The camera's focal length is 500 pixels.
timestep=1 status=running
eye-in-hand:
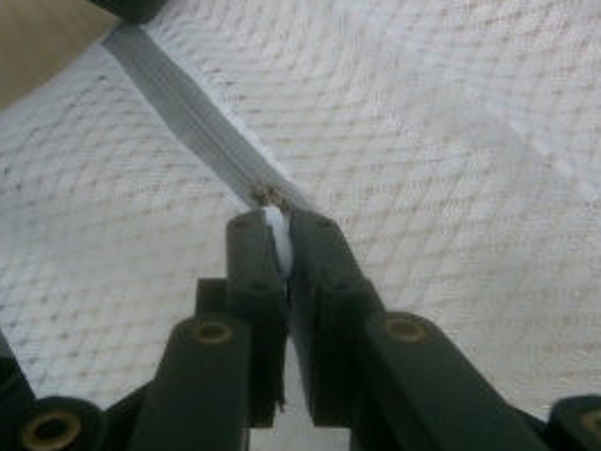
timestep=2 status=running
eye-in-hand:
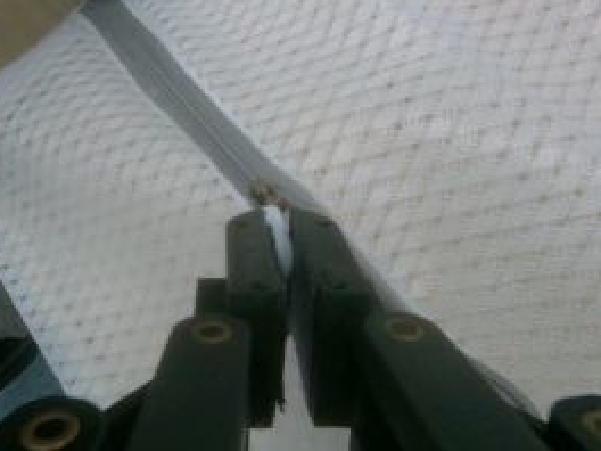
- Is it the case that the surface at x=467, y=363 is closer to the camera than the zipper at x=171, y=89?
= yes
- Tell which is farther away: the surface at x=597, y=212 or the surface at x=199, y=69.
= surface at x=199, y=69
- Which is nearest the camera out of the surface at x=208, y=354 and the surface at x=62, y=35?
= surface at x=208, y=354
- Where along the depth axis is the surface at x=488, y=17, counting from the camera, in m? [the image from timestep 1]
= 0.155
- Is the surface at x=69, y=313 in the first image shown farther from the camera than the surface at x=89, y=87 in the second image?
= no
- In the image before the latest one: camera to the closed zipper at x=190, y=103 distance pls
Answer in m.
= 0.164
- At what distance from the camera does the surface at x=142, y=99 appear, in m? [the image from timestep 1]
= 0.165
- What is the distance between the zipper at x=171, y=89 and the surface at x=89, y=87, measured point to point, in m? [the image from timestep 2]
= 0.032
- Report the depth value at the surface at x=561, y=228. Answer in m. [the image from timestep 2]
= 0.148
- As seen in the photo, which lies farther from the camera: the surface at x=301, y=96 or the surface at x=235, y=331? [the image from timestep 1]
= surface at x=301, y=96
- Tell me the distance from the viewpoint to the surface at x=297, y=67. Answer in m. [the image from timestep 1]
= 0.162
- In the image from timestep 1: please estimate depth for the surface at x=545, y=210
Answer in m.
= 0.144
